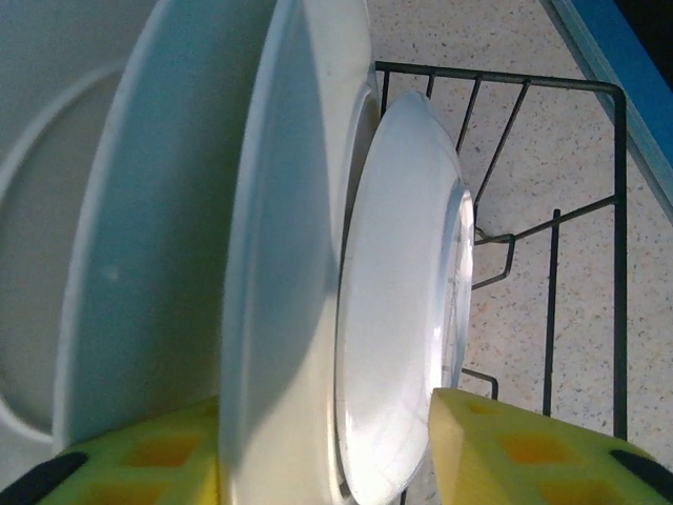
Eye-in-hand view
**Question:** Where along the depth axis is the large white plate at (x=283, y=264), counting from the camera?
**Answer:** It's 0.072m away.

**Question:** Tell me the distance between the surface at (x=496, y=268) and the surface at (x=186, y=258).
**Answer:** They're about 0.279m apart.

**Question:** Please estimate how far the large white plate at (x=283, y=264) lies from the surface at (x=169, y=339).
**Answer:** Straight line: 0.026m.

**Question:** Need depth of the surface at (x=496, y=268) from the camera.
**Answer:** I'd say 0.313m.

**Question:** quick q: the surface at (x=186, y=258) farther from cam than the surface at (x=498, y=220)?
**Answer:** nope

